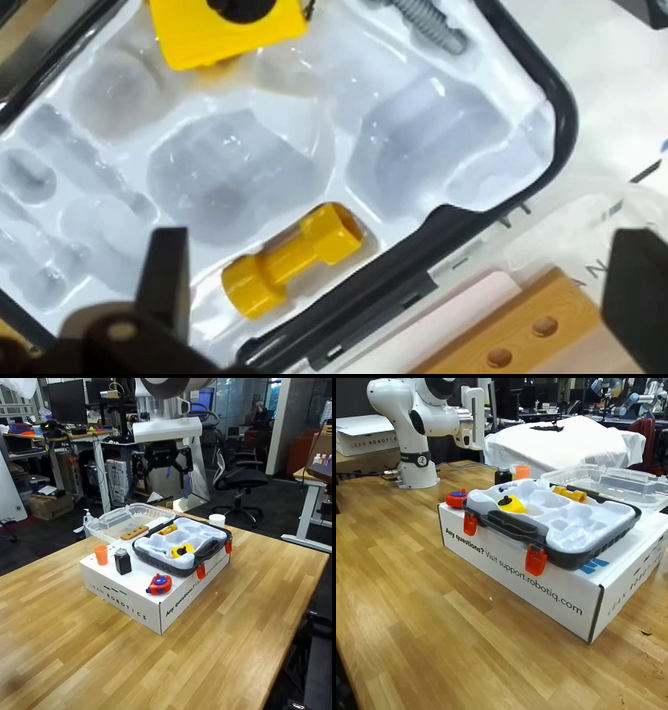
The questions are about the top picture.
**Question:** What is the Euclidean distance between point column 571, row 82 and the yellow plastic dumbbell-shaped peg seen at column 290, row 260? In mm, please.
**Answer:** 157

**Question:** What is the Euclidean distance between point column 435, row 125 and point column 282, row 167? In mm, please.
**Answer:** 76

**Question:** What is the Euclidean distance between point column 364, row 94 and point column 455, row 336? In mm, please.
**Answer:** 152

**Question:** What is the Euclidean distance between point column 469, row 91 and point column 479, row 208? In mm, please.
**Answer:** 54

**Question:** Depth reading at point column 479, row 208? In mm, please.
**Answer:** 350

